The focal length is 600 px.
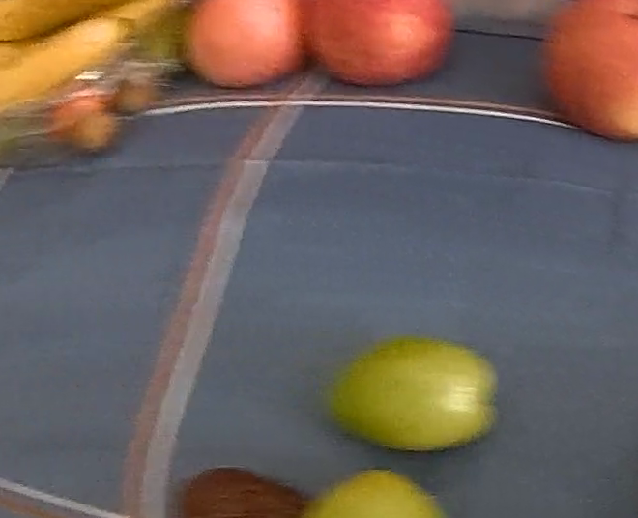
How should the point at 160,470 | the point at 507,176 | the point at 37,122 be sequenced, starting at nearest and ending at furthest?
the point at 160,470 < the point at 507,176 < the point at 37,122

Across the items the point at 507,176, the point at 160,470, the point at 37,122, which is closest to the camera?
the point at 160,470

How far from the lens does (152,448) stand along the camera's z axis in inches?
8.50

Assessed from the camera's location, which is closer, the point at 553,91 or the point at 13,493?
the point at 13,493

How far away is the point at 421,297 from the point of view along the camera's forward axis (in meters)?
0.226

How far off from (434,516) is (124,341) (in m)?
0.156

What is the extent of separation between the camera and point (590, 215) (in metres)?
0.234

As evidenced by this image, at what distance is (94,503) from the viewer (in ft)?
0.682

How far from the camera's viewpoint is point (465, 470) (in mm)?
184

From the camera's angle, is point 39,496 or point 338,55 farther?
point 338,55

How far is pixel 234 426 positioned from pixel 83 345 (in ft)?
0.293

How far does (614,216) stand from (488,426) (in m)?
0.111

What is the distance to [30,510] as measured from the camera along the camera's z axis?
212mm

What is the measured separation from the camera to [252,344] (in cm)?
23.2

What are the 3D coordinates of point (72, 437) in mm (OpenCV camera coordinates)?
(-107, 65, 227)

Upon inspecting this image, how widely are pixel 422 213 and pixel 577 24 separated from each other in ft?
0.384

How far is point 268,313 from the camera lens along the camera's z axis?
0.239m

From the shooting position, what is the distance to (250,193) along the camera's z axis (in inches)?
11.04

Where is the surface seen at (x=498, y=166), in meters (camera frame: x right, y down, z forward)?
(0.079, -0.044, 0.262)

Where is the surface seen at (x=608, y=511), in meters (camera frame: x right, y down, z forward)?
(0.093, 0.081, 0.163)

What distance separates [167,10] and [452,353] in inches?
10.89

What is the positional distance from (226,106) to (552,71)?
0.573 feet

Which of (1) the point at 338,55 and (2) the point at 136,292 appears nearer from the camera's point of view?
(2) the point at 136,292
